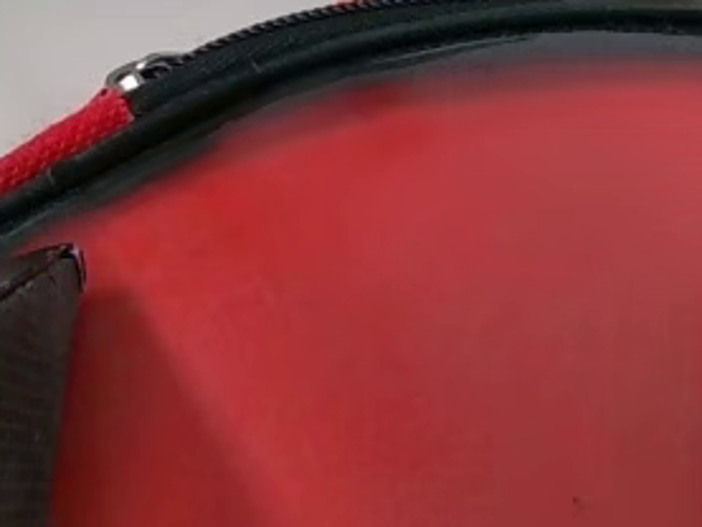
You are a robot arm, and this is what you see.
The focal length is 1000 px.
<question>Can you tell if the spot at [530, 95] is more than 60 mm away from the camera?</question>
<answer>Yes.</answer>
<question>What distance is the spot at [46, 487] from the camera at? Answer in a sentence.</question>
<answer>From where the picture was taken, the spot at [46, 487] is about 91 mm away.</answer>
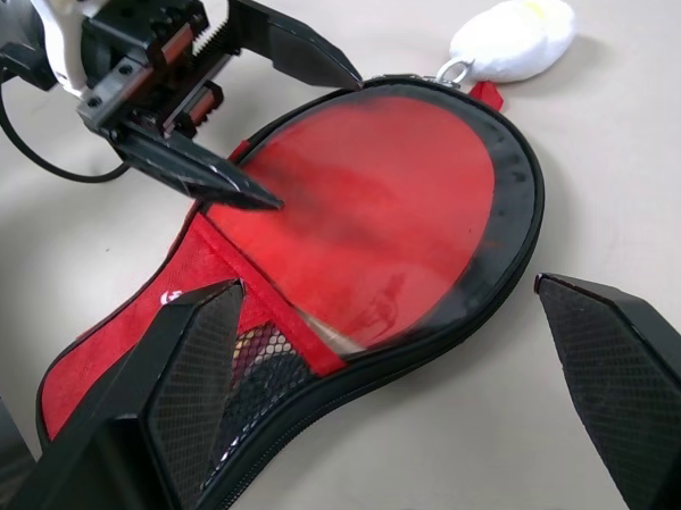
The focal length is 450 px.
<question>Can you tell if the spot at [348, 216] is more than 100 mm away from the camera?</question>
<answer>Yes.</answer>
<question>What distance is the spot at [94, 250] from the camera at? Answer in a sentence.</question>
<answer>From where the picture was taken, the spot at [94, 250] is about 303 mm away.</answer>
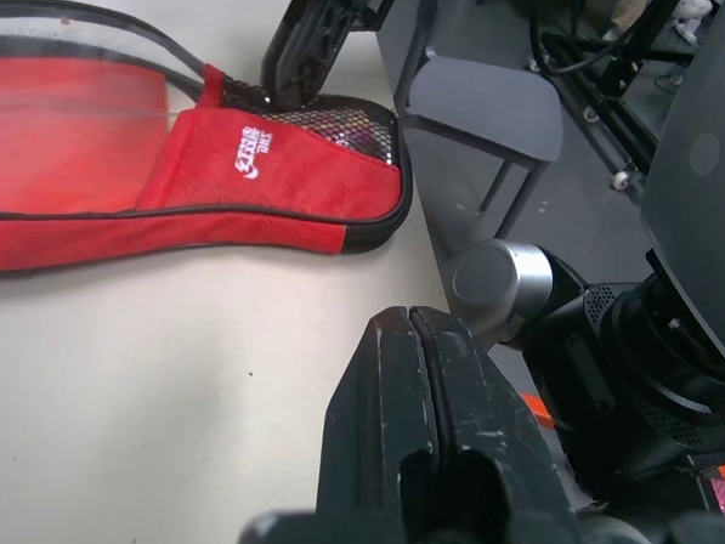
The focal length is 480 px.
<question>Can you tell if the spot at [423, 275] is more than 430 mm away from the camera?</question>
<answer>No.</answer>
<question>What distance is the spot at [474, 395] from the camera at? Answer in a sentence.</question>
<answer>From where the picture was taken, the spot at [474, 395] is about 66 mm away.</answer>
